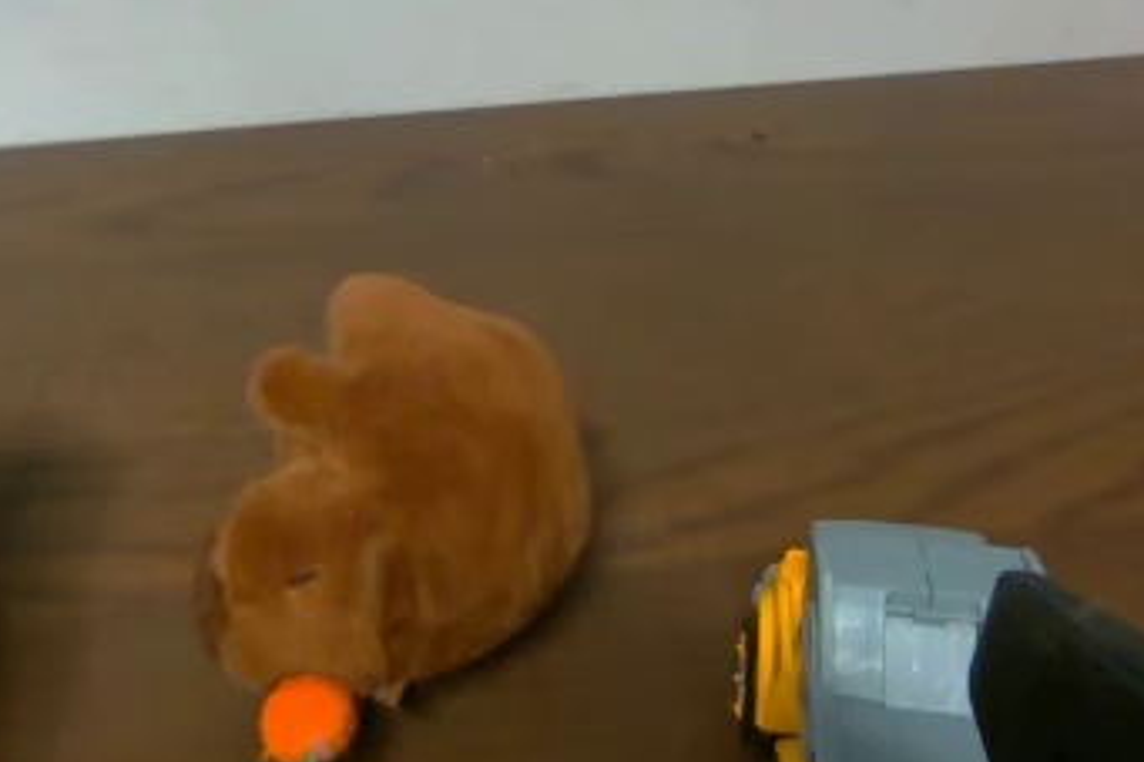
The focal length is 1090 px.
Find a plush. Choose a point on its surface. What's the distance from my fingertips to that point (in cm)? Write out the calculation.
Where the fingertips would meet: pixel (444, 650), depth ≈ 9.5 cm
Plush: pixel (414, 488), depth ≈ 26.2 cm
Forward = object depth - fingertip depth = 26.2 - 9.5 = 16.7 cm
Right of the fingertips ≈ -0.8 cm
Down from the fingertips ≈ 2.2 cm
Total distance = √(forward² + right² + down²) = √(16.7² + (-0.8)² + 2.2²) = 16.9 cm
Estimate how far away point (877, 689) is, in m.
0.205
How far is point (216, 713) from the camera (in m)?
0.288
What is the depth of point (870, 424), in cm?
37.1
